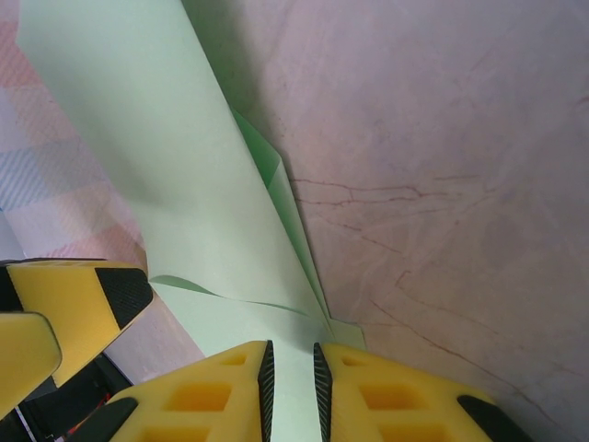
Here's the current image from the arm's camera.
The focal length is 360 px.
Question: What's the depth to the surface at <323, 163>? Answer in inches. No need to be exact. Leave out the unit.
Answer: 3

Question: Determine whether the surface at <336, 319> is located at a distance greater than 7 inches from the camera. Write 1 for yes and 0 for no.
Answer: 0

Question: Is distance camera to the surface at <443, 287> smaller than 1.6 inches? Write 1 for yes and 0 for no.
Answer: 0

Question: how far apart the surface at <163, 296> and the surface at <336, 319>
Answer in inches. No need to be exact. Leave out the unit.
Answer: 4

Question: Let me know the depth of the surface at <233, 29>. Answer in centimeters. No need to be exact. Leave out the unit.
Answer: 7

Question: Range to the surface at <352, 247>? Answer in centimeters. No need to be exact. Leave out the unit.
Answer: 7

